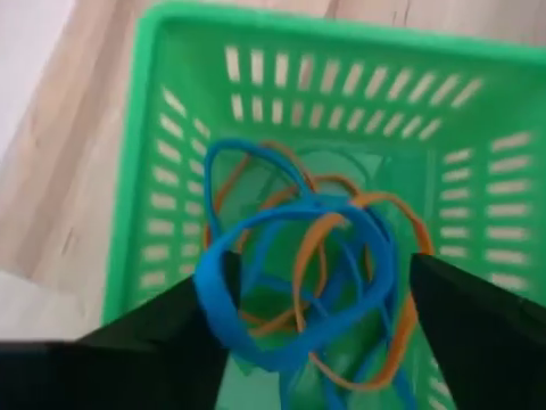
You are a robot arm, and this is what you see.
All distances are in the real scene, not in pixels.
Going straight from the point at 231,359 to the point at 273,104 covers 3.7 inches.
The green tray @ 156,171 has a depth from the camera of 3.9 inches.
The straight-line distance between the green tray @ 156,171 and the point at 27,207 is 3.0 inches.
